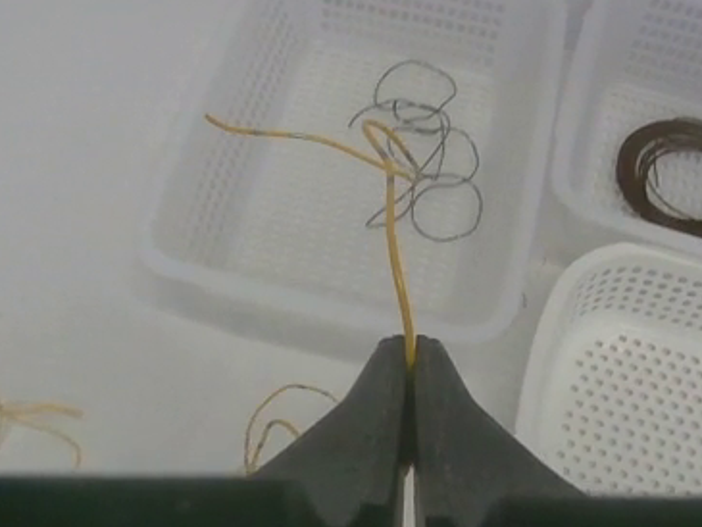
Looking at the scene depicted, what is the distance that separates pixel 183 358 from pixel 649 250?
14.23 inches

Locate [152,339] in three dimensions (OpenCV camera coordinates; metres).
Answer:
(-0.154, 0.059, 0.602)

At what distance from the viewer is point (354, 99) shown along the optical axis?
0.705 metres

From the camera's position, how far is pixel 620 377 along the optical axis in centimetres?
57.2

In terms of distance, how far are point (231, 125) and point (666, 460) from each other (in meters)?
0.428

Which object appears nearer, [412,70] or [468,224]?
[468,224]

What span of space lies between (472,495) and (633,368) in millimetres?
550

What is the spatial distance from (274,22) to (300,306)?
30.0 centimetres

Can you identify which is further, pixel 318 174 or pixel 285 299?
pixel 318 174

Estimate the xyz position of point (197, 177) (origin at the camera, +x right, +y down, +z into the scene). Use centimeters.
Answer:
(-11.5, -6.5, 57.7)

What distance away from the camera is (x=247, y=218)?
0.638 m

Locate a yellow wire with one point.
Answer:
[399,266]

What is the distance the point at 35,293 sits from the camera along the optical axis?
0.618 metres

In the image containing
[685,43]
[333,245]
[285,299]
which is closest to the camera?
[285,299]

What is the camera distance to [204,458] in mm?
559

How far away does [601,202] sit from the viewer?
2.132ft

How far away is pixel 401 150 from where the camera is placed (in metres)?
0.676

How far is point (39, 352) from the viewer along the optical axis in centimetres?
59.5
